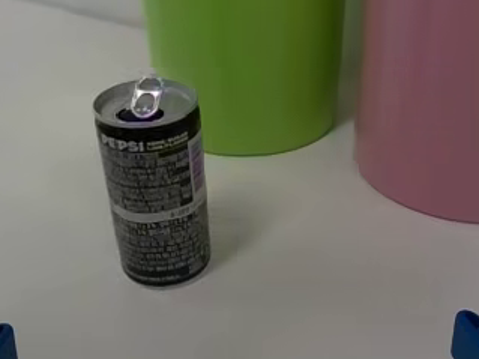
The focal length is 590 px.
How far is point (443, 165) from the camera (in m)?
0.349
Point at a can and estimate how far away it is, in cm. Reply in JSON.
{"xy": [150, 144], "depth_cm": 27.5}
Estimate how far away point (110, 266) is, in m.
0.342
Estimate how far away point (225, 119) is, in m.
0.426
